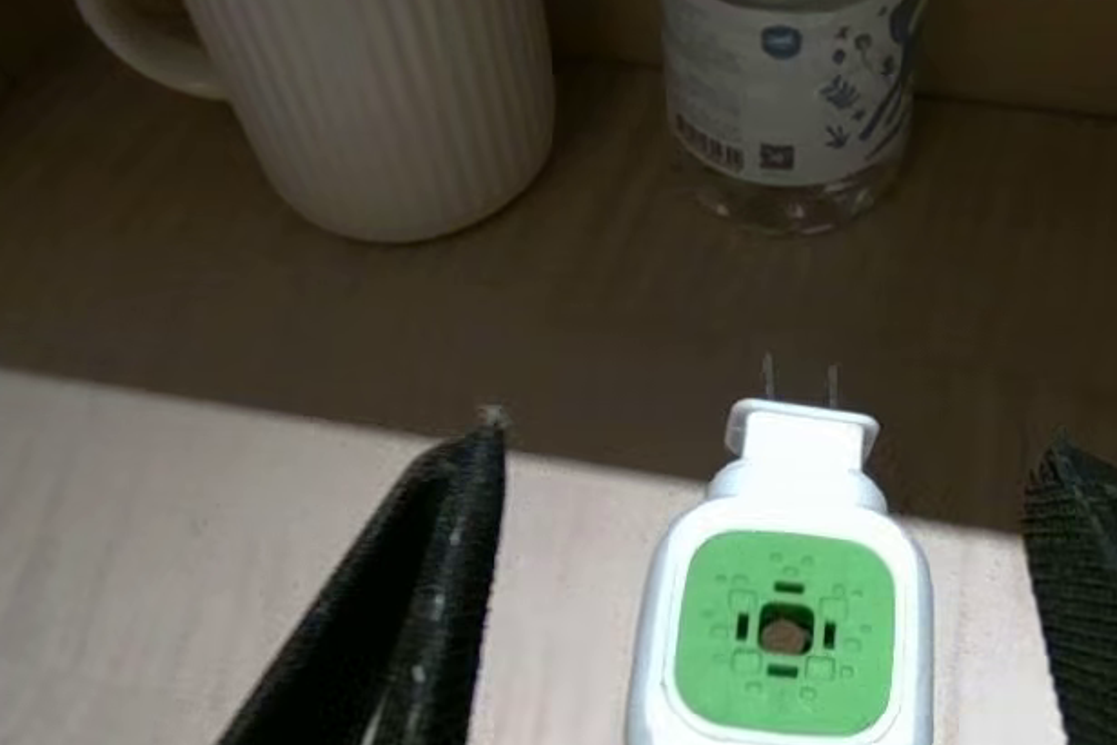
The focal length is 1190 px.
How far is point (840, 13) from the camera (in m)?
0.275
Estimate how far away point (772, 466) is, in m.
0.212
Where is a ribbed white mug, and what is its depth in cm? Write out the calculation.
Position in the image: (373, 102)
Edge pixels: (104, 41), (547, 41)
Size in the image = 547 - 104 = 443 px
True size ≈ 12.2 cm
Distance = focal length × true size / size in the image = 1190 × 12.2 / 443 = 32.8 cm
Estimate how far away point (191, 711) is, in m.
0.276
